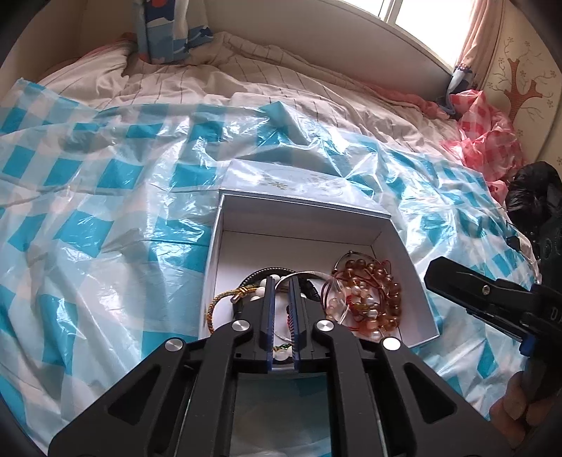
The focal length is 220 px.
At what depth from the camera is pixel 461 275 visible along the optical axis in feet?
0.287

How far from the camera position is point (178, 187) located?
22.9cm

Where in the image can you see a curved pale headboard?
(316, 32)

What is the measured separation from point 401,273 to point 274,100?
396 millimetres

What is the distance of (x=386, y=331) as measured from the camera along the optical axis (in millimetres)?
160

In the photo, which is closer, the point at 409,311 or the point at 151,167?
the point at 409,311

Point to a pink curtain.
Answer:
[481, 32]

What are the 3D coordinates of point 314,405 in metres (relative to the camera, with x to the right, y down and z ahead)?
(0.026, 0.128, 0.118)

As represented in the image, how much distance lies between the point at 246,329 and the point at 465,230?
0.402 metres

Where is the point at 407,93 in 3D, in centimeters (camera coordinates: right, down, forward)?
(67.5, -71.1, 82.8)

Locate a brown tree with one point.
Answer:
(519, 84)

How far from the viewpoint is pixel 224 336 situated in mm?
71

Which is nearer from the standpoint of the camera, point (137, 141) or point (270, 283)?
point (270, 283)

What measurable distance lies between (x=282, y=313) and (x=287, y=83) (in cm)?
64.3

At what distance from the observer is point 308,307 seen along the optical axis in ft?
0.300

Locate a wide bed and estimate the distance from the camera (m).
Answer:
[288, 91], 0.485 m

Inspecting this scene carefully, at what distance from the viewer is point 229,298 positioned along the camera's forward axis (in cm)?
15.6

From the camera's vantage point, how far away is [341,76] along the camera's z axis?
28.40 inches

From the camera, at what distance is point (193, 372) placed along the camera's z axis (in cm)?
6.1

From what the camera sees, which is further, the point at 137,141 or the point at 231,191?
the point at 137,141

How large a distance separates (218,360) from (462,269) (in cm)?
12.9

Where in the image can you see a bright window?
(425, 21)
